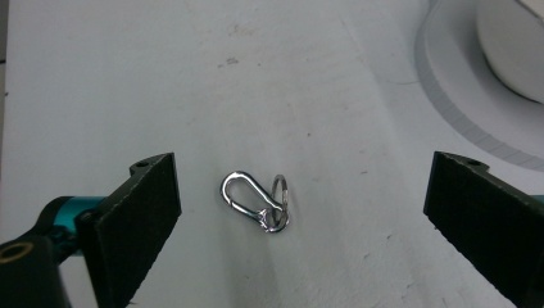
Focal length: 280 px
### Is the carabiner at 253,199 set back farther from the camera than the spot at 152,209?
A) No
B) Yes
B

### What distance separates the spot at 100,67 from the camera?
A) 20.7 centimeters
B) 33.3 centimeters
A

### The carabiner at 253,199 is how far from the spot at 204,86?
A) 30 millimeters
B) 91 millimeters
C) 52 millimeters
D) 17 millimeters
B

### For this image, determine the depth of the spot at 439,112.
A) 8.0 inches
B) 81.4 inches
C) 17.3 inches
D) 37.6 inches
A

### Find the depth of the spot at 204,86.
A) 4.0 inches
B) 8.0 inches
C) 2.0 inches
B

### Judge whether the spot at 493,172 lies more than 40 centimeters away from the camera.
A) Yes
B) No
B

